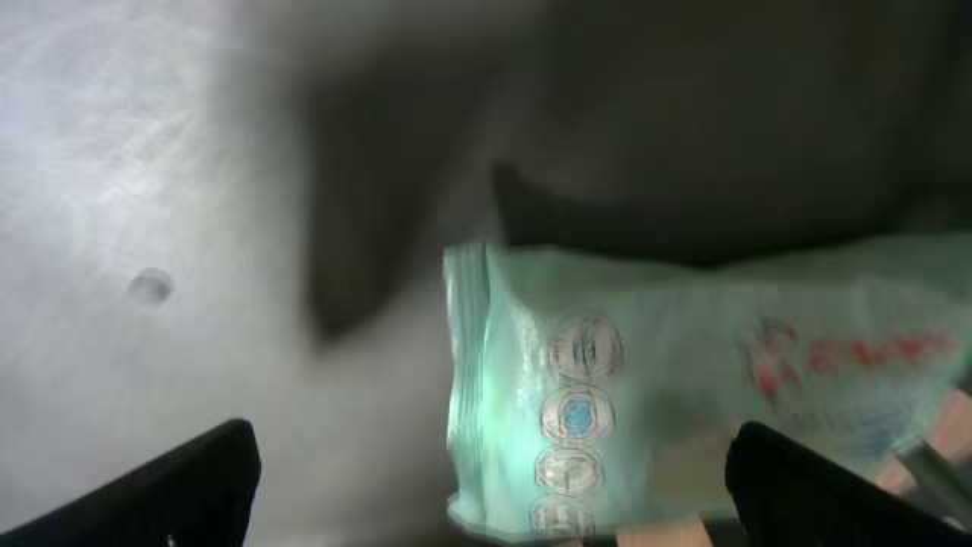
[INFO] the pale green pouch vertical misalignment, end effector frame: 0.014 metres up.
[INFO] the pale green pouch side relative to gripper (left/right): Right.
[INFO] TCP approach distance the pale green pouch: 0.011 metres.
